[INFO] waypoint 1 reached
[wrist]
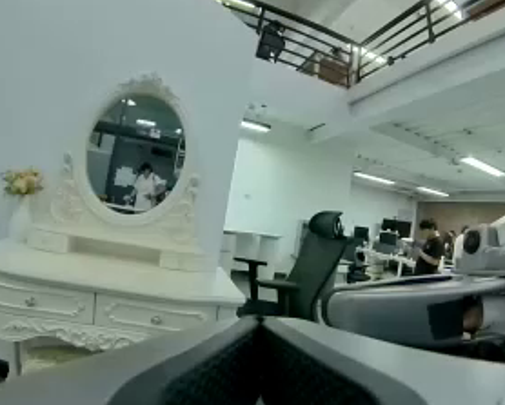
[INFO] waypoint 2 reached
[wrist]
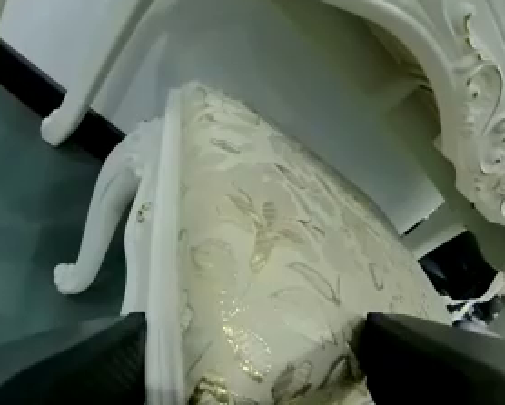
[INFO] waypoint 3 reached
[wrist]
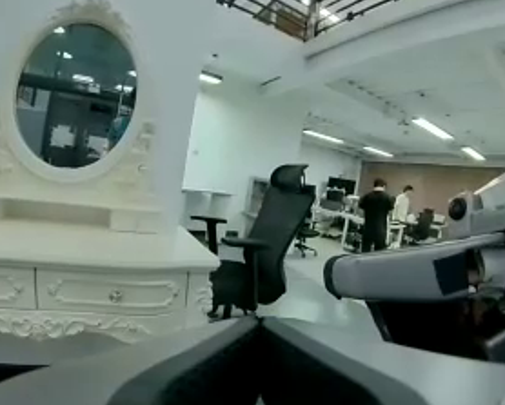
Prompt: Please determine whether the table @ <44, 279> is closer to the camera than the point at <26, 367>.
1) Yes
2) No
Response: 1)

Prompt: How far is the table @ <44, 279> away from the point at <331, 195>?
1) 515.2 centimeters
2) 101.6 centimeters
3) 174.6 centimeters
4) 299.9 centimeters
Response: 1)

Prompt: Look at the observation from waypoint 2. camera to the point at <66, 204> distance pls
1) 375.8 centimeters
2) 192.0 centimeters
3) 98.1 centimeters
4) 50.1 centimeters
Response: 4)

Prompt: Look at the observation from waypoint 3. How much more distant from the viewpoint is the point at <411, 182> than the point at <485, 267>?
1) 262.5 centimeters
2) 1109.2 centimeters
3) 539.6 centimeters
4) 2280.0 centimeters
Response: 3)

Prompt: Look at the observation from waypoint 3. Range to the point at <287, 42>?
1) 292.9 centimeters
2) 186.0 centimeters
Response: 1)

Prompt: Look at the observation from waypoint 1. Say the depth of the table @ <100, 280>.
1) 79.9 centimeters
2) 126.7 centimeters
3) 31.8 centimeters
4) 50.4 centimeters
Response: 1)

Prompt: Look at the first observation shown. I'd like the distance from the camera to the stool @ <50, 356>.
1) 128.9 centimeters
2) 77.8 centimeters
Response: 2)

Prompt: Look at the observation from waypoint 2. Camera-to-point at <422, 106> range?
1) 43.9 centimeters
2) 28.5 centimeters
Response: 1)

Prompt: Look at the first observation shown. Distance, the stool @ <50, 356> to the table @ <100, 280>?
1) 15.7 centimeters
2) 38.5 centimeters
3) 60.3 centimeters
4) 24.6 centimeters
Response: 2)

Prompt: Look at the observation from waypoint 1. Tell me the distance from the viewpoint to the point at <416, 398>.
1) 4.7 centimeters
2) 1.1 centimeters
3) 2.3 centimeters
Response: 1)

